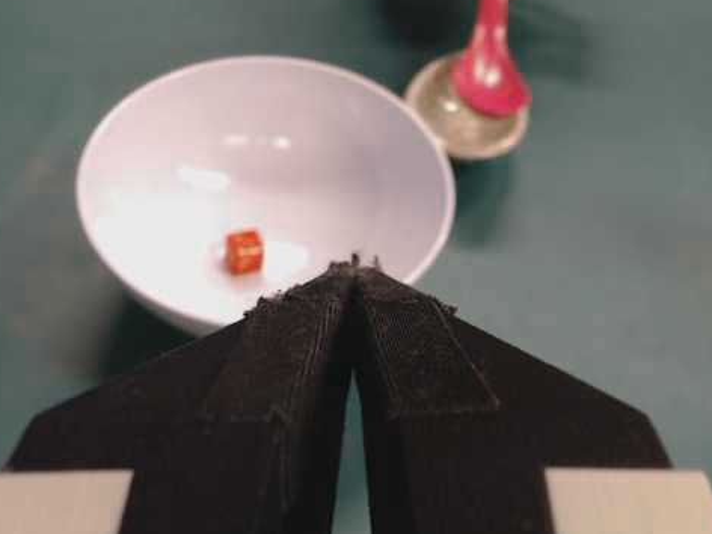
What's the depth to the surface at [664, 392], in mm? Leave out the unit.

344

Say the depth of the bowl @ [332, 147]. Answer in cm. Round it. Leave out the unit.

36

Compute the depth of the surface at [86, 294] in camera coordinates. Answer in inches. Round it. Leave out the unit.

14

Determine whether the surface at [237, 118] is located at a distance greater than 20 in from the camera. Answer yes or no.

No.

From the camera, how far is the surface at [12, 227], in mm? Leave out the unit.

361

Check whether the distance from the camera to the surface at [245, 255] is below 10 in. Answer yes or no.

No.

